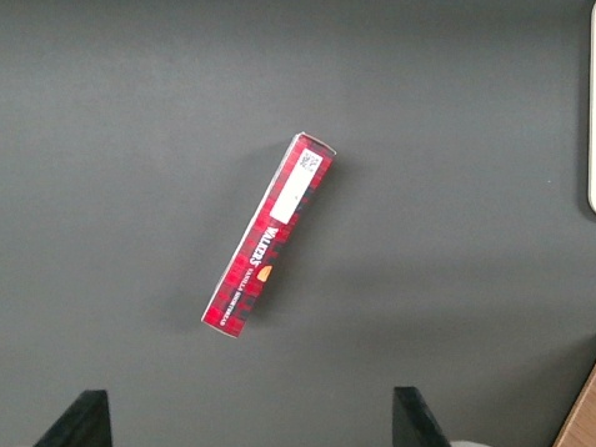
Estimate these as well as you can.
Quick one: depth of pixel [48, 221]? Around 546 millimetres.
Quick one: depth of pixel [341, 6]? Around 530 millimetres.
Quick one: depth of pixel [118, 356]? Around 571 millimetres.
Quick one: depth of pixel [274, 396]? Around 585 millimetres.
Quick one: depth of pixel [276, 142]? Around 543 millimetres.
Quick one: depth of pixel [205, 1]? Around 524 millimetres.
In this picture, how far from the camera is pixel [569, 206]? Approximately 568 millimetres.
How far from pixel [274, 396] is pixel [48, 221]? About 337 millimetres.
